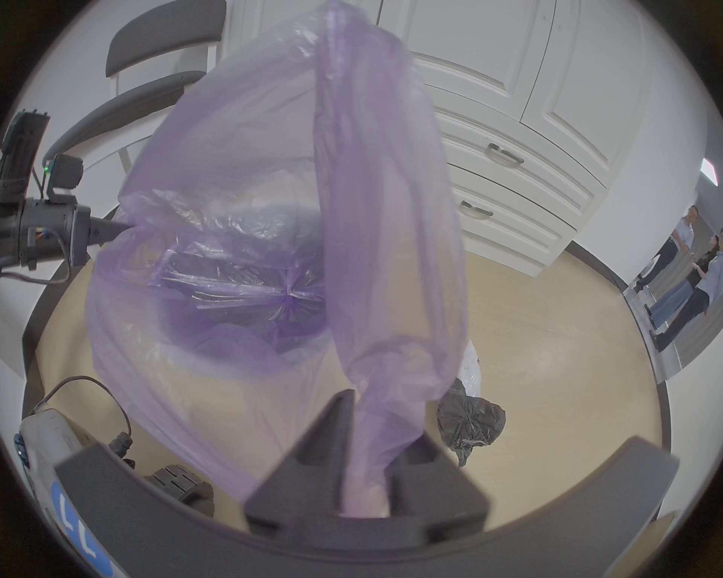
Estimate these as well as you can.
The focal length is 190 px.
> Quick one: depth of the spot at pixel column 508, row 151?
Approximately 0.370 m
> The spot at pixel column 471, row 355 or the spot at pixel column 465, row 189, which one's closer?
The spot at pixel column 471, row 355
> Find out if the spot at pixel column 512, row 205 is farther than 1 m from the camera
(Y/N)
N
> Out of the spot at pixel column 524, row 245 and the spot at pixel column 488, row 396, which one is the farther away?
The spot at pixel column 524, row 245
> What's the depth of the spot at pixel column 456, row 192 in this frame?
Approximately 0.504 m
